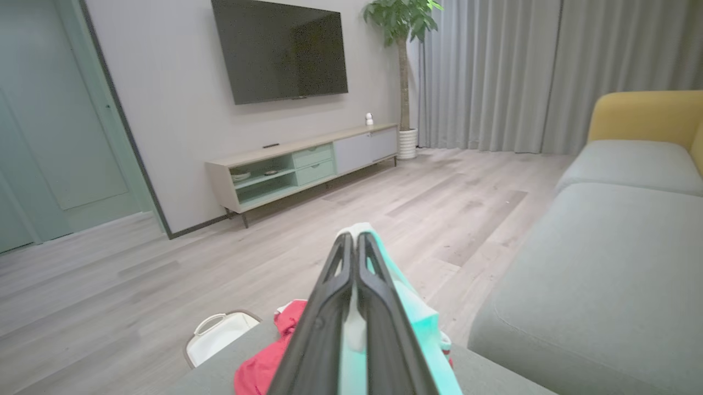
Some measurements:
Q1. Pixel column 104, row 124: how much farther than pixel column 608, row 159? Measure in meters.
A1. Depth-wise, pixel column 104, row 124 exceeds pixel column 608, row 159 by 0.60 meters.

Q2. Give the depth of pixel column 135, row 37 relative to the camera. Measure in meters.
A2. From the lens, pixel column 135, row 37 is about 1.64 meters away.

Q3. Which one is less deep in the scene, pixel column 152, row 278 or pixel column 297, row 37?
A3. Between pixel column 297, row 37 and pixel column 152, row 278, the nearer to the camera turns out to be pixel column 152, row 278.

